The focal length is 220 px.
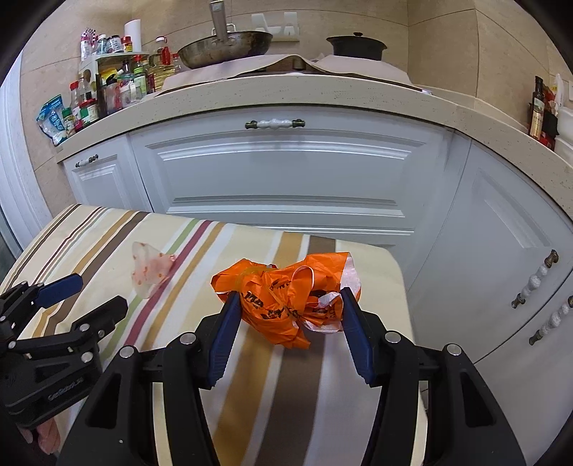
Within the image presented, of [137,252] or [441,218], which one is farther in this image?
[441,218]

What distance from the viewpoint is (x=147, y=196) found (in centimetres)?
53.8

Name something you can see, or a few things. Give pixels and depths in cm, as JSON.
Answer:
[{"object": "crumpled orange plastic bag", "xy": [283, 287], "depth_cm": 10.8}, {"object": "striped tablecloth", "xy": [287, 412], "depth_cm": 11.3}, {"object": "wrapper", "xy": [150, 269], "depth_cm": 17.8}]

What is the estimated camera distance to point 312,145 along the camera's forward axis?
1.413 feet

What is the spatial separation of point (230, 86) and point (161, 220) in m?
0.279

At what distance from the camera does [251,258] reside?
22.4cm

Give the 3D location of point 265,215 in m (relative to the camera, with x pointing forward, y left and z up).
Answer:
(0.556, 0.061, 0.066)

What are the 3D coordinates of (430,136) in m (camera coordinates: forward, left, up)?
(0.380, -0.318, 0.236)

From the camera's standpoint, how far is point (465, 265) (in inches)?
14.47

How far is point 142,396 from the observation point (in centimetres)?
4.7

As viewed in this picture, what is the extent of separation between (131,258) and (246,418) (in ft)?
0.740

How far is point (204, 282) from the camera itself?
200 mm

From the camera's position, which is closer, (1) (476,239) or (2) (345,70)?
(1) (476,239)

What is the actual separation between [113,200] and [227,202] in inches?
15.52

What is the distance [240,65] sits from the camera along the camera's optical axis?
387 millimetres

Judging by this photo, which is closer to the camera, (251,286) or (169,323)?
(251,286)

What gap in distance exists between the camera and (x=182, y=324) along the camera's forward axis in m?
0.163

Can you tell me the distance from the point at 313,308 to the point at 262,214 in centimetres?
47.0
